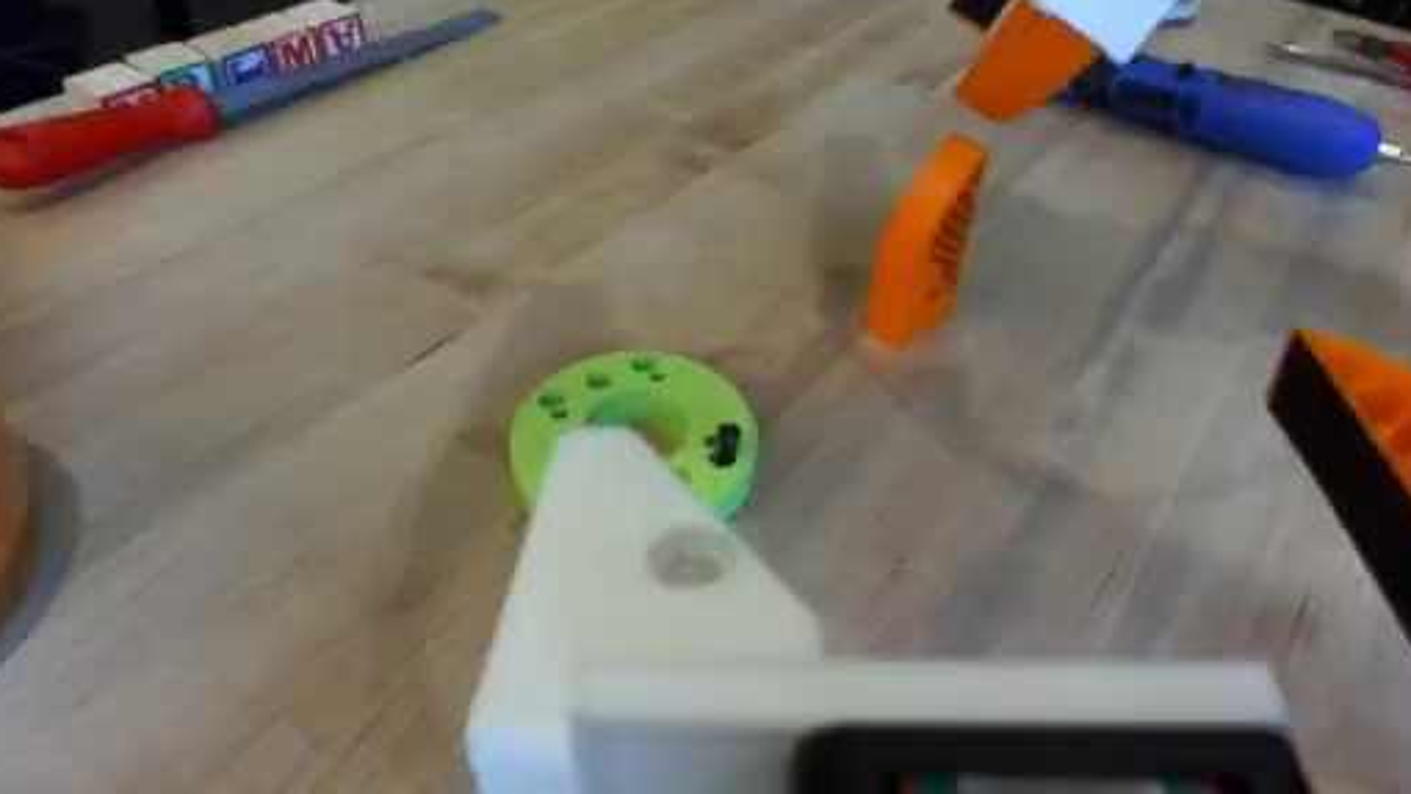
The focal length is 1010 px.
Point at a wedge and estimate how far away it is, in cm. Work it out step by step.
Location: (922, 244)
Opposite edges: (898, 346), (946, 135)
Size in the image = √((946 − 898)² + (346 − 135)²) = 216 px
Actual size ≈ 9.4 cm
Distance from the camera = focal length × actual size / size in the image = 1010 × 9.4 / 216 = 44.0 cm
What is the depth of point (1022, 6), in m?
0.32
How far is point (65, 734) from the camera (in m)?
0.28
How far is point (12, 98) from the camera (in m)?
1.30
